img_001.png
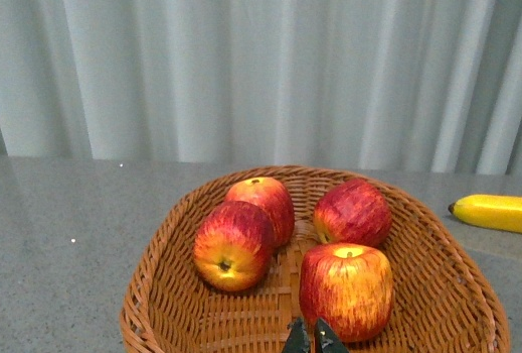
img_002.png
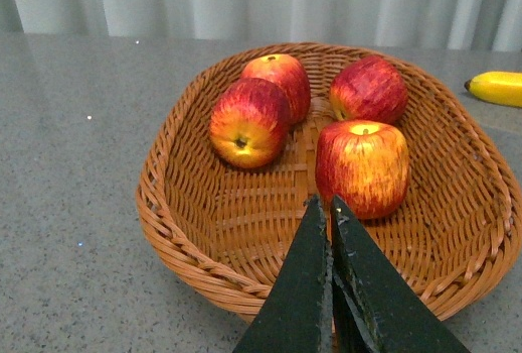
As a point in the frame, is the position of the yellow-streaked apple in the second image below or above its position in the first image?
above
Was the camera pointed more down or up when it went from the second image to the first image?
up
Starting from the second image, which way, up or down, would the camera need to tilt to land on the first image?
up
